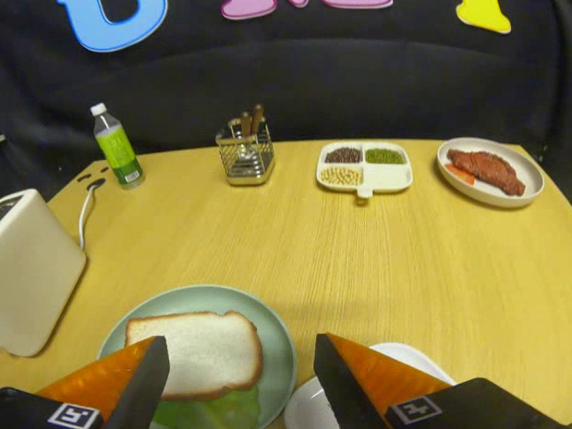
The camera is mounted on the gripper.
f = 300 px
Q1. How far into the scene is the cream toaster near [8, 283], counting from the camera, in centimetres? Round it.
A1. 23 centimeters.

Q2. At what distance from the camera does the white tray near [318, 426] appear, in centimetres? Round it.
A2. 18 centimeters.

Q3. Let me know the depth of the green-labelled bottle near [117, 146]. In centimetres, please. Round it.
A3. 54 centimeters.

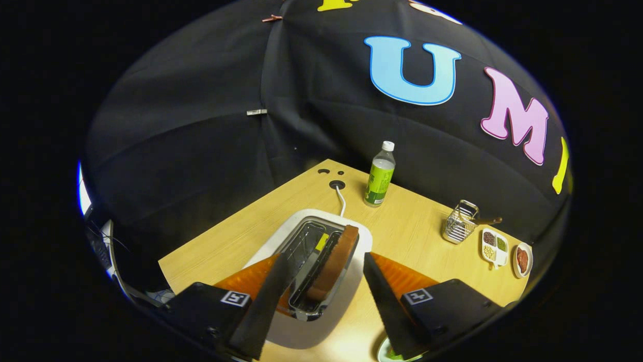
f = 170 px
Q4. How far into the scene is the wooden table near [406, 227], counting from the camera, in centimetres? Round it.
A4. 41 centimeters.

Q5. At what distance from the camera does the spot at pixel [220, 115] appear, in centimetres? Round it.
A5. 55 centimeters.

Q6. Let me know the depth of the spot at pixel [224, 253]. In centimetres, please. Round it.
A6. 30 centimeters.

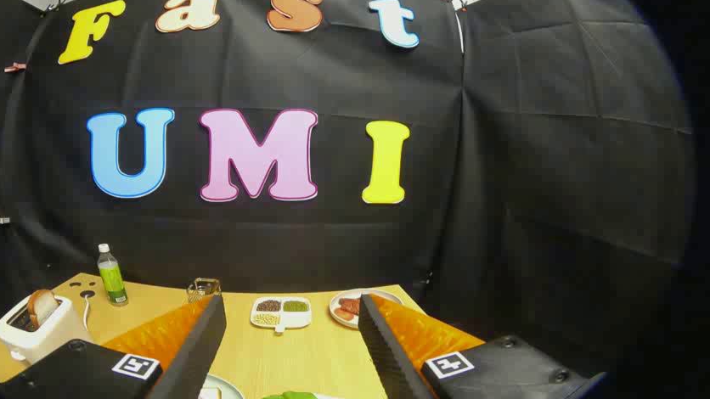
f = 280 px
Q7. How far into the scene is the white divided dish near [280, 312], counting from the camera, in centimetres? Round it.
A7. 66 centimeters.

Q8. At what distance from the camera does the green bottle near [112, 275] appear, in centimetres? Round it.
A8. 51 centimeters.

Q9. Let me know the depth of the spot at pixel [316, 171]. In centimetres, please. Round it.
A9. 84 centimeters.

